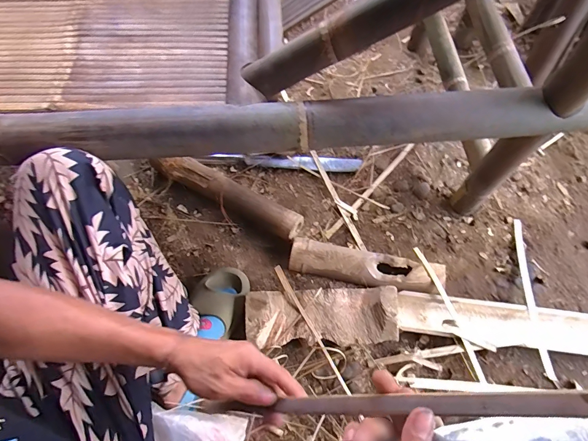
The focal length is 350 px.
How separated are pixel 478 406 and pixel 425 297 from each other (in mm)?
472

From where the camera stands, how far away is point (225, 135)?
0.482 m

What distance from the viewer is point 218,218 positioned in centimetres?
81.2

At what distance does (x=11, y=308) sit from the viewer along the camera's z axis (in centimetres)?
33.1

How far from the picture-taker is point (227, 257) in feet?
2.549

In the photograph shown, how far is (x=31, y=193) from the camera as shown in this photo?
413mm

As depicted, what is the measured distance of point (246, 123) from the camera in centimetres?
48.0

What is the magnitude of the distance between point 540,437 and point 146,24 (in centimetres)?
73.5

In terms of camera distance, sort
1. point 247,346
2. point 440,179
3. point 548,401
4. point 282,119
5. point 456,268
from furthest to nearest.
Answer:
point 440,179, point 456,268, point 282,119, point 247,346, point 548,401

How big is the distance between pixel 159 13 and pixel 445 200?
2.278 feet

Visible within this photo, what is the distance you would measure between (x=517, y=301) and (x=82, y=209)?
0.794 metres

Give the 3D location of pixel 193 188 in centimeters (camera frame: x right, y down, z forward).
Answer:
(-23.1, -7.3, 80.4)

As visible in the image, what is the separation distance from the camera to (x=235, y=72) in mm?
533

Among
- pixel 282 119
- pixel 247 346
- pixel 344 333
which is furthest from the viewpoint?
pixel 344 333

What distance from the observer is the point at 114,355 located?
360 mm

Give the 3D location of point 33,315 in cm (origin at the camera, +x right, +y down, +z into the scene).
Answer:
(-25.1, 9.1, 33.6)

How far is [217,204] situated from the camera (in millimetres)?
810

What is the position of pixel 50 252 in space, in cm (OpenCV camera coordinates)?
(-28.9, 3.8, 41.4)

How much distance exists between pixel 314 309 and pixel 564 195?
2.161 ft

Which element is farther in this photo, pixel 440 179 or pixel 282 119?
pixel 440 179

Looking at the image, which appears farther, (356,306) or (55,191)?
(356,306)

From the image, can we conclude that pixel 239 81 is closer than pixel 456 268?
Yes

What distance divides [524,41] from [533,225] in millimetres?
578
